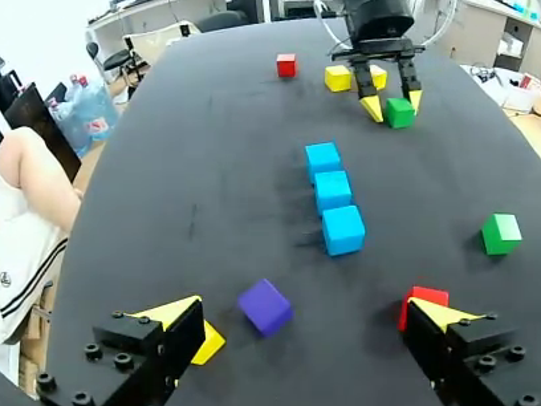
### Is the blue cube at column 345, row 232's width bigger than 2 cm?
yes

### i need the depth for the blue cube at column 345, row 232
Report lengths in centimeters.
22.7

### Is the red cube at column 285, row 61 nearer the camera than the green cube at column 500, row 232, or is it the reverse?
green cube

